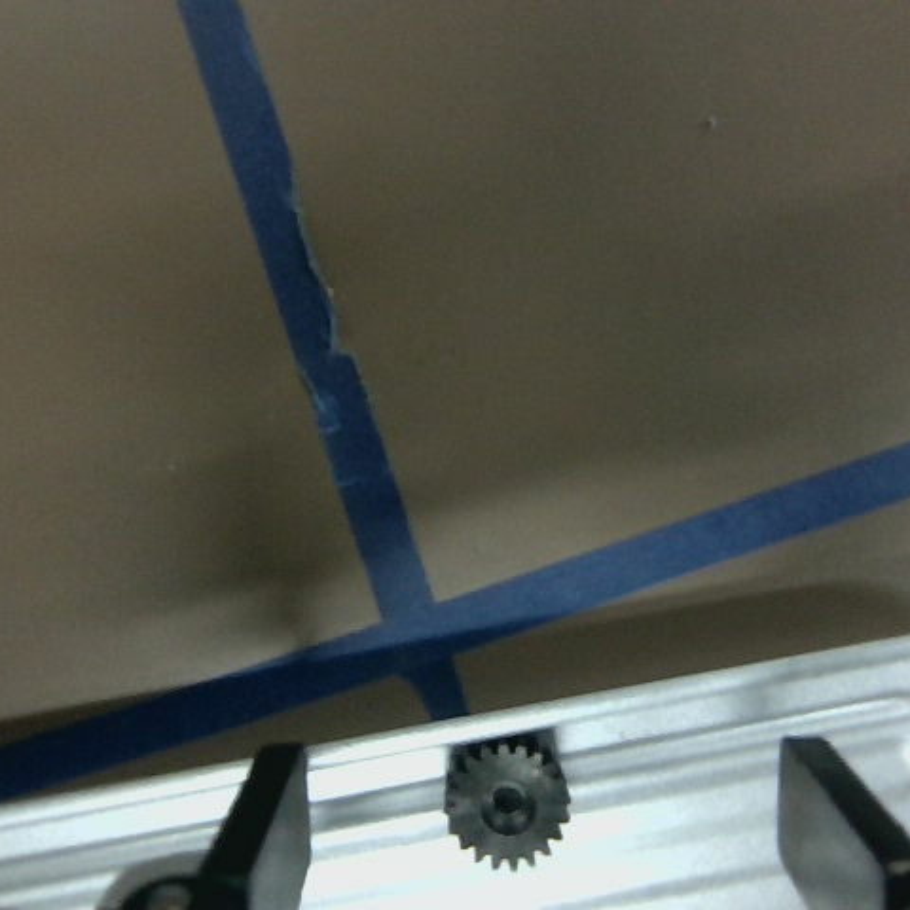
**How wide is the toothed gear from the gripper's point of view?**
21 mm

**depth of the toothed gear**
152 mm

